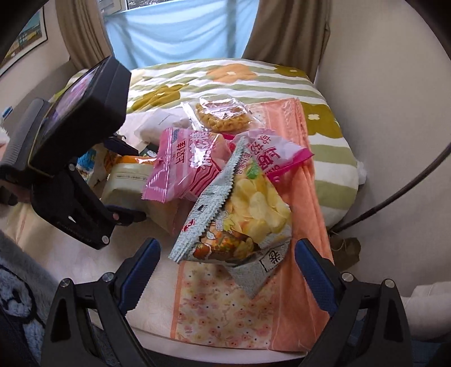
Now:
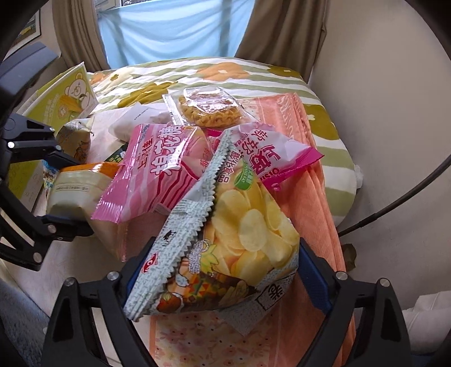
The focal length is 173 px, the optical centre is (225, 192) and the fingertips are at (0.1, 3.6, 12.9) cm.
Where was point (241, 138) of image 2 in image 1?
[250, 142]
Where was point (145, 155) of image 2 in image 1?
[181, 154]
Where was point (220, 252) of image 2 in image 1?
[236, 218]
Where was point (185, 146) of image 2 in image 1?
[212, 148]
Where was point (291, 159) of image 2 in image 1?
[288, 157]
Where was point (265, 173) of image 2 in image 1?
[268, 169]
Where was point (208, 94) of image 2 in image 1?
[221, 103]
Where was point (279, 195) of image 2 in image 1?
[279, 186]
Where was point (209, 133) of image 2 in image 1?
[224, 136]
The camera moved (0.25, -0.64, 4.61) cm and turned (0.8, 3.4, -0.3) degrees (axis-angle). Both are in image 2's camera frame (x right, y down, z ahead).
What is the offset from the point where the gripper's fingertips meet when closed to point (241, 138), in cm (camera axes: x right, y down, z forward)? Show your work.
In image 1: (250, 142)
Lens distortion: small
Corrected for the turn = (250, 142) rotated by (-0.8, -3.4, 0.3) degrees = (240, 145)
Shift in y = 145 - 138 = 7 px, too small to triangulate
Depth by eye ≈ 16.3 cm
Right of the camera = (x - centre x) * depth / focal length = (241 - 225) * 16.3 / 173 = 1.5 cm
Down from the camera = (y - centre y) * depth / focal length = (138 - 192) * 16.3 / 173 = -5.1 cm
From the fingertips = (right, down, depth) - fingertips = (1.5, -5.1, 16.3) - (0.1, 3.6, 12.9) = (1.4, -8.7, 3.4) cm
Between the fingers? no
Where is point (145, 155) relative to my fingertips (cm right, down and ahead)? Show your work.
In image 1: (181, 154)
Lens distortion: too large to triangulate
Depth by eye ≈ 11.6 cm
Right of the camera ≈ -5.9 cm
Down from the camera ≈ -2.7 cm
From the fingertips = (right, down, depth) - fingertips = (-5.9, -2.7, 11.6) - (0.1, 3.6, 12.9) = (-6.0, -6.3, -1.3) cm
Between the fingers? no
